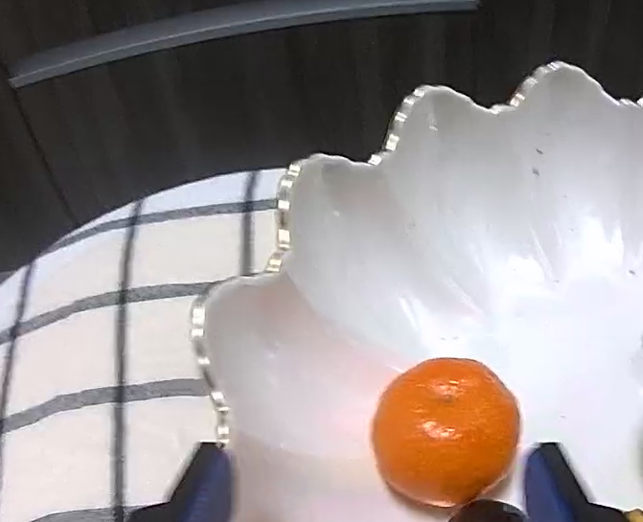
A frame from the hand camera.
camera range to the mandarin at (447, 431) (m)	0.157
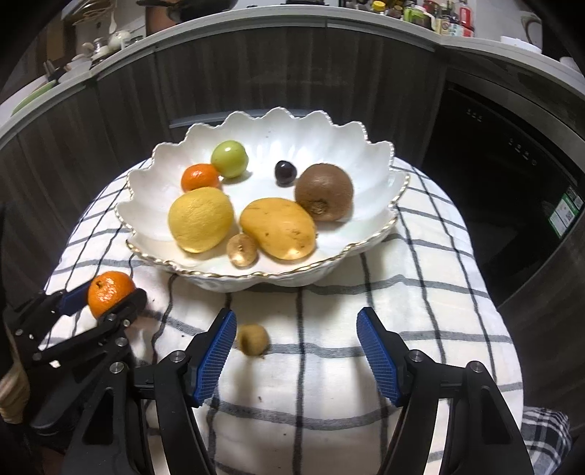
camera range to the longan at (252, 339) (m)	0.143
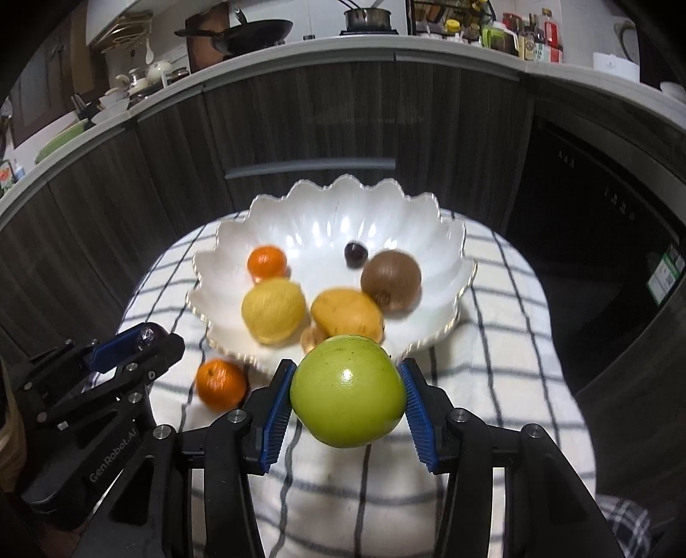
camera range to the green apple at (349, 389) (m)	0.088
